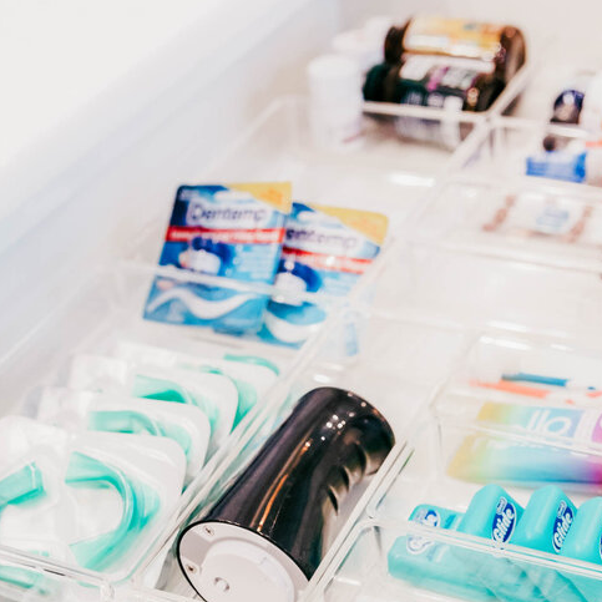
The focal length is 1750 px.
**Question:** Find the depth of the black cylindrical container seen at (x=286, y=506).
**Answer:** About 68.1 cm

